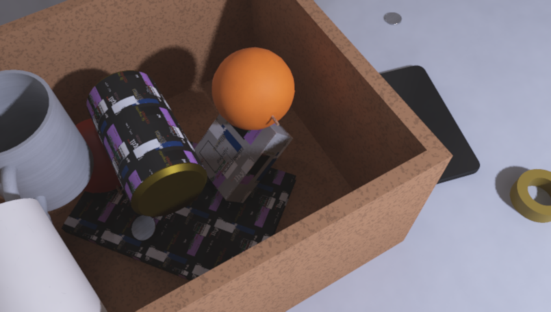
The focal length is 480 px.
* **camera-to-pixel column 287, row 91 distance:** 40.9 centimeters
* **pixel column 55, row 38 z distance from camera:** 44.0 centimeters
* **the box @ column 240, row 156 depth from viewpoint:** 46.3 centimeters
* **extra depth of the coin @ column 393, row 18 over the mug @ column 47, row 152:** 28.1 centimeters
